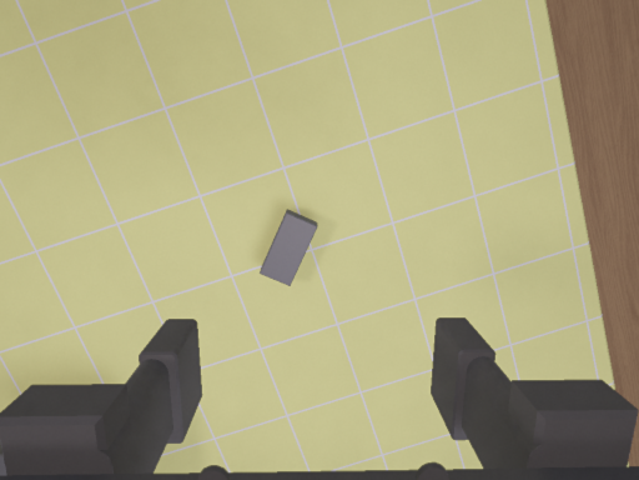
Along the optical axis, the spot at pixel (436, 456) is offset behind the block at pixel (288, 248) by 2.0 inches.
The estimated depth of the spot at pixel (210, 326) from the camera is 10.0 inches.
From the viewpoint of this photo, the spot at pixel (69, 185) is 9.1 inches away.
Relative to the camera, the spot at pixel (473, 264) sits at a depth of 9.9 inches.
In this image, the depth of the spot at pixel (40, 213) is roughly 9.2 inches.
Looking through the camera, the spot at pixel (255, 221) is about 9.5 inches away.
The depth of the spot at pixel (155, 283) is 9.7 inches.
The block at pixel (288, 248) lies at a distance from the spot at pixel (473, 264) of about 4.4 inches.
